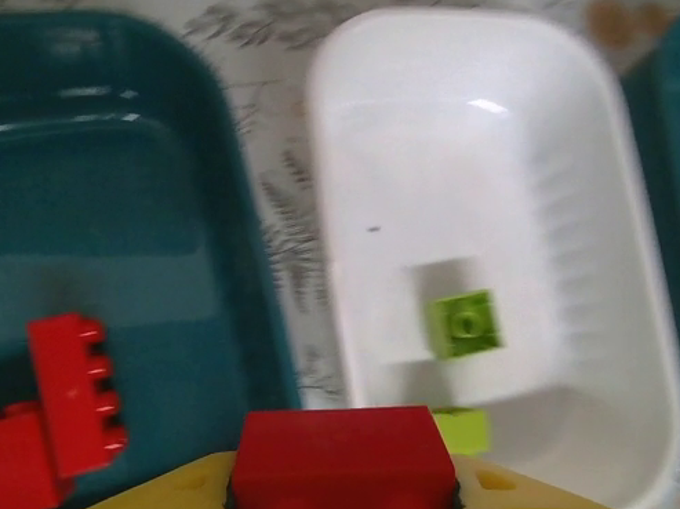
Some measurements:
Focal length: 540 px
Input: If the camera focused exactly on the red lego near (x=342, y=504), would the green brick near (x=464, y=328) be blurred because it lies in front of the focus or behind the focus?
Output: behind the focus
Input: Of the green brick near (x=464, y=328) or the red lego near (x=342, y=504), which would a left-moving sweep hit last?
Output: the red lego
Input: Starting your eye at the red lego near (x=342, y=504) in the image and moving it to the green brick near (x=464, y=328), does your gaze move right or left?
Output: right
